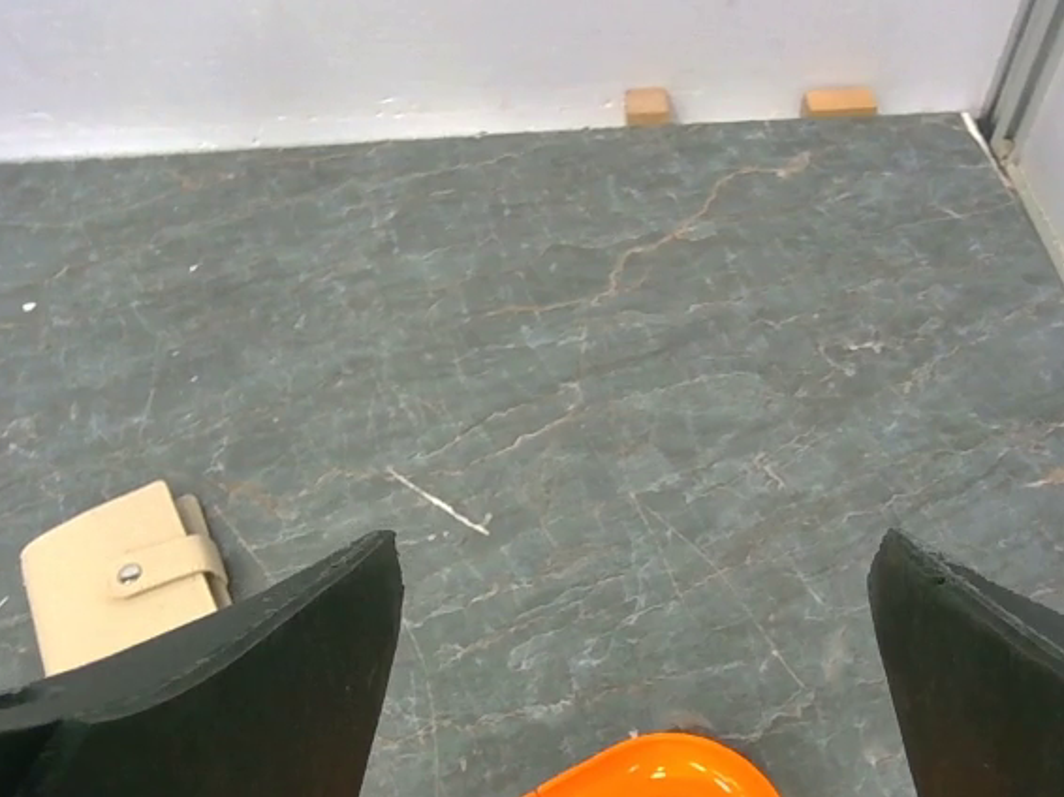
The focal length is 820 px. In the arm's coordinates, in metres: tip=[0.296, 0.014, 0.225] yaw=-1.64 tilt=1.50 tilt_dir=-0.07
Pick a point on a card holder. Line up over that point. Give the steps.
Card holder: at (123, 574)
Going straight down, the gripper lands at: (646, 790)
Offset right in the image: about -0.237 m
Offset up in the image: about 0.093 m
Image right, in the arm's axes = (cos(yaw), sin(yaw)) = (cos(-1.64), sin(-1.64)) = (-0.069, -0.998)
Image up, in the arm's axes = (-sin(yaw), cos(yaw)) = (0.998, -0.069)
Move = offset right * image right + offset up * image up = -0.237 * (-0.069, -0.998) + 0.093 * (0.998, -0.069) = (0.109, 0.230) m
Target = tip + move = (0.296, 0.014) + (0.109, 0.230) = (0.405, 0.244) m
Length of the move = sqrt(0.109^2 + 0.230^2) = 0.255 m
Lined up before moving (within 0.02 m)? 0.255 >= 0.02, so no
